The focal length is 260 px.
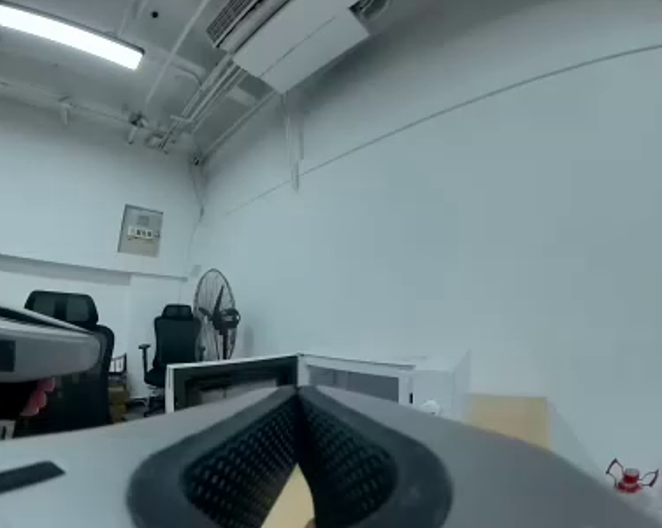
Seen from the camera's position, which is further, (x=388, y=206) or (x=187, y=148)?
(x=187, y=148)

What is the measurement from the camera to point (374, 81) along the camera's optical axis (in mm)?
1543

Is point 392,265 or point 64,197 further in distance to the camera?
point 64,197

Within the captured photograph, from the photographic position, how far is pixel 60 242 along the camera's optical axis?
1.820 meters

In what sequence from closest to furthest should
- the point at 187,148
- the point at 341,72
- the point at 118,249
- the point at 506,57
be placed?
1. the point at 506,57
2. the point at 341,72
3. the point at 118,249
4. the point at 187,148

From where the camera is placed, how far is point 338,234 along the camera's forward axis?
159.6cm

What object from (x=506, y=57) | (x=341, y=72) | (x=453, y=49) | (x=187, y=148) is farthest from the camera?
(x=187, y=148)

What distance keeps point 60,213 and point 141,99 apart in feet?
4.651

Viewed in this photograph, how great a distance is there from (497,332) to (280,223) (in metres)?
1.548

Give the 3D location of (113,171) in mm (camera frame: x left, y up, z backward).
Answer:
(2344, 1005, -2231)

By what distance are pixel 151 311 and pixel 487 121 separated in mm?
3230

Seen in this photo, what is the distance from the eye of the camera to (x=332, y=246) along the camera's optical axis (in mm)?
1612

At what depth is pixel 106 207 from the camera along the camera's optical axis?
2.177 metres

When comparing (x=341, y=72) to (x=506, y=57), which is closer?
(x=506, y=57)

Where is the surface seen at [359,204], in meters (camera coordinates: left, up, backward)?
(-0.167, 0.346, -1.526)

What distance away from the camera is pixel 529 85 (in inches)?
37.91

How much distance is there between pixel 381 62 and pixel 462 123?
81.0 centimetres

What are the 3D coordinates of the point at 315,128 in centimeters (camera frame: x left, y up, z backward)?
(10.6, 101.6, -185.4)

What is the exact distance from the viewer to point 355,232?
151.6 centimetres

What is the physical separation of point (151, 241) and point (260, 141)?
1607 mm

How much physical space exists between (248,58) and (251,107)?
2.734ft

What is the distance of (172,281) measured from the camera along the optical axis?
2.658 m

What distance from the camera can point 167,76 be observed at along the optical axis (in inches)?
72.78
